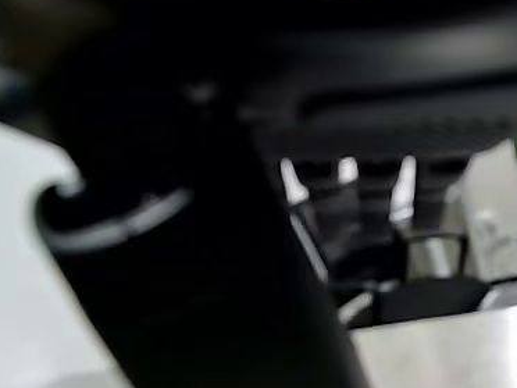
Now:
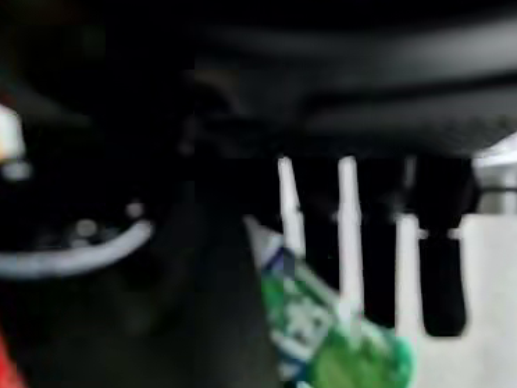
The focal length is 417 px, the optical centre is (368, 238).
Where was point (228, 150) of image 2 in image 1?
on the gripper
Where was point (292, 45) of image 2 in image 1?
on the gripper
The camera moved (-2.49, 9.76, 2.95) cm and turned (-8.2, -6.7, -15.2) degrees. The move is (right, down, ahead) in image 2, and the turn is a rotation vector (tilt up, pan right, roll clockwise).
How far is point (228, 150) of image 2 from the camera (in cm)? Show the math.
Match in image 1: it moves with the camera, so can't triangulate
Estimated depth ≈ 7.1 cm
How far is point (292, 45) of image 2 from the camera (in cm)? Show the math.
Match in image 1: it moves with the camera, so can't triangulate
Estimated depth ≈ 5.3 cm
